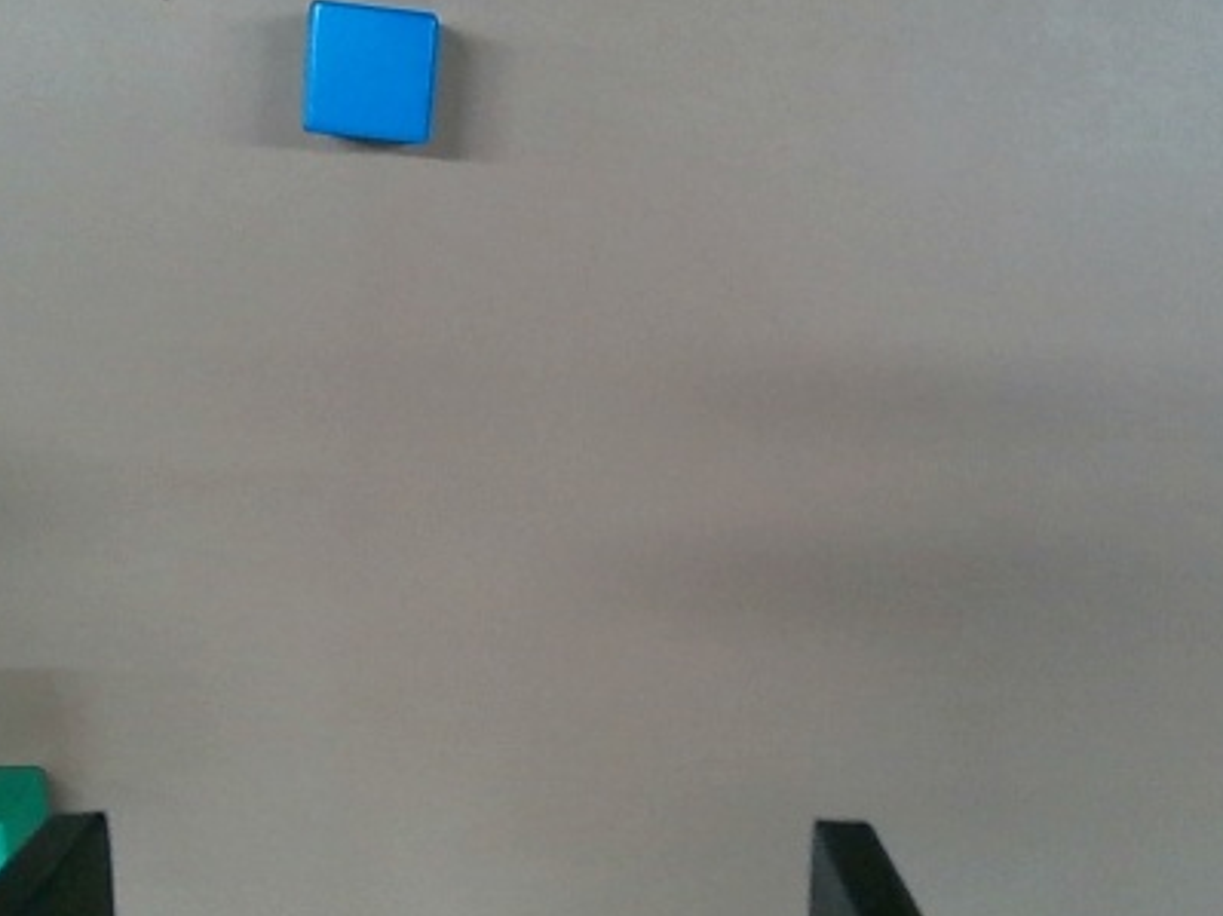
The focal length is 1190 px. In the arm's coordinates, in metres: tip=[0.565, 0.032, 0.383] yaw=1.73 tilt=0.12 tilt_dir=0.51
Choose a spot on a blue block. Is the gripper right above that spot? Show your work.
Blue block: pixel (372, 53)
Where the gripper would land: (484, 357)
Gap right in the picture ≈ -0.040 m
Gap up in the picture ≈ 0.130 m
Picture right, in the arm's axes = (cos(yaw), sin(yaw)) = (cos(1.73), sin(1.73)) = (-0.159, 0.987)
Picture up, in the arm's axes = (-sin(yaw), cos(yaw)) = (-0.987, -0.159)
Move = gap right × picture right + gap up × picture up = -0.040 × (-0.159, 0.987) + 0.130 × (-0.987, -0.159) = (-0.122, -0.060) m
Goal = tip + move = (0.565, 0.032) + (-0.122, -0.060) = (0.443, -0.028) m
Distance to move = √((-0.122)² + (-0.060)²) = 0.136 m
Lined up (within 0.02 m)? 0.136 ≥ 0.02, so no
